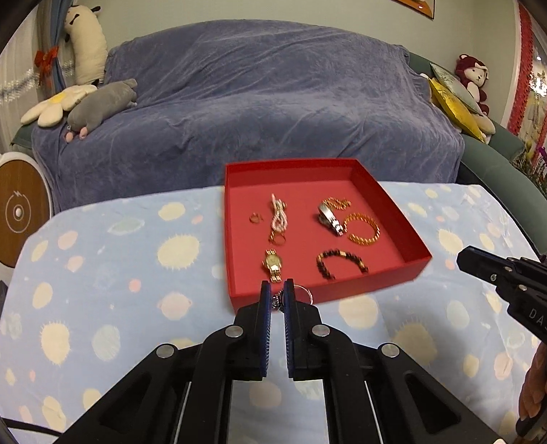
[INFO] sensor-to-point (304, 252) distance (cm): 28.9
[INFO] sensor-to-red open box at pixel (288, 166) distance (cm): 37.8
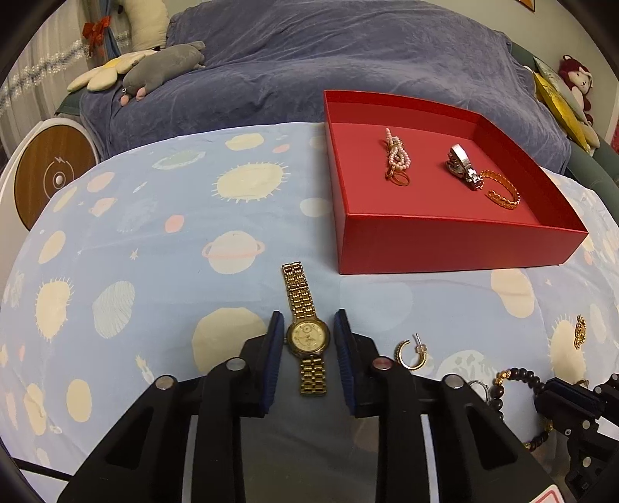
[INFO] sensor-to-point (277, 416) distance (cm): 9.6
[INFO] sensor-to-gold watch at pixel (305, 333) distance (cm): 11.7
